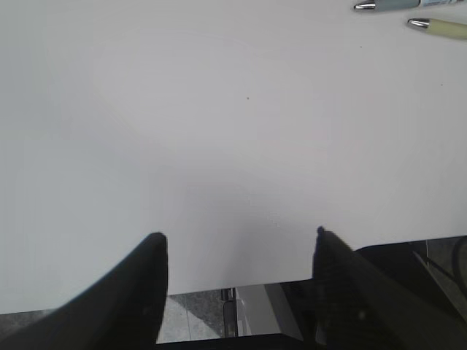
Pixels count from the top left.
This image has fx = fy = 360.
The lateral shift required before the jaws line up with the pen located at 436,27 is 17.2 cm to the right.
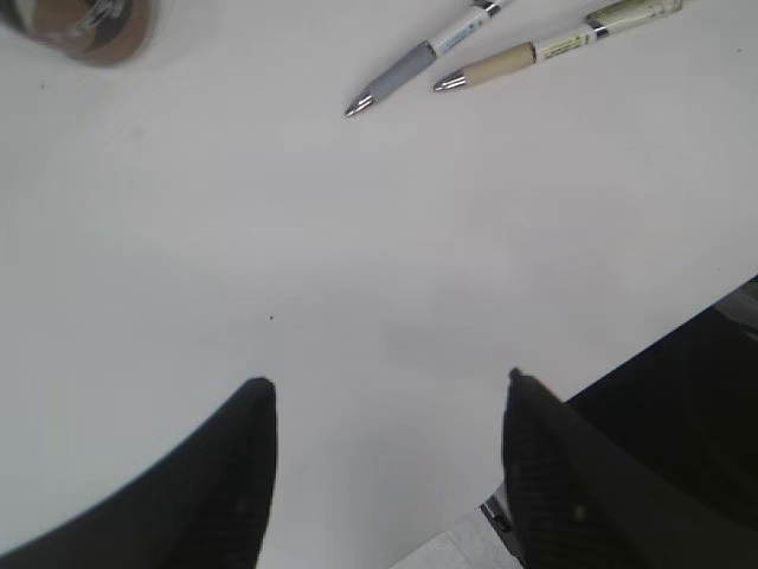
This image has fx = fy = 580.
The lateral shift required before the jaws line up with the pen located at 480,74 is 5.0 cm to the right.
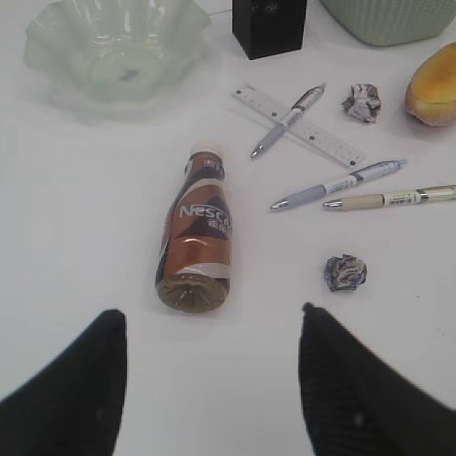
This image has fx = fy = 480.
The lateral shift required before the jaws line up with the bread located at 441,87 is 22.6 cm to the right.
